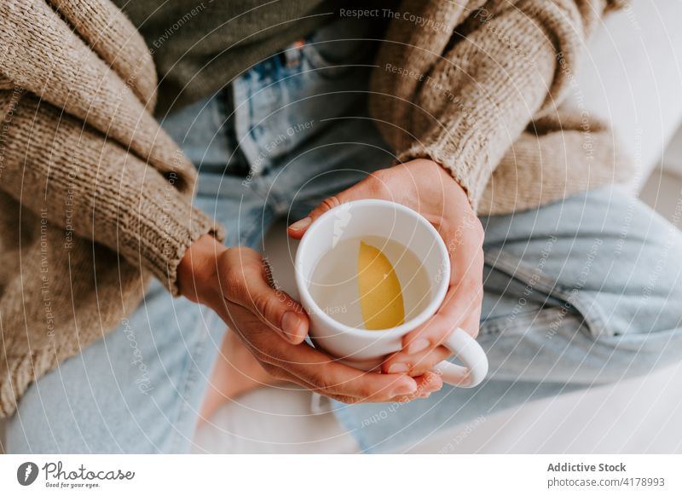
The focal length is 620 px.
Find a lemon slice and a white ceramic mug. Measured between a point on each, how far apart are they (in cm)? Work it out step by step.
Lemon slice: pixel (378, 290), depth ~ 35.6 cm
White ceramic mug: pixel (392, 337), depth ~ 33.4 cm
Difference across the image ~ 2.5 cm
Depth difference = 35.6 - 33.4 = 2.2 cm
Distance = sqrt(difference across the image**2 + depth difference**2) = sqrt(2.5**2 + 2.2**2) = 3.3 cm
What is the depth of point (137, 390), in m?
0.487
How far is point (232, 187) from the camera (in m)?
0.512
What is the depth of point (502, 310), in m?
0.492
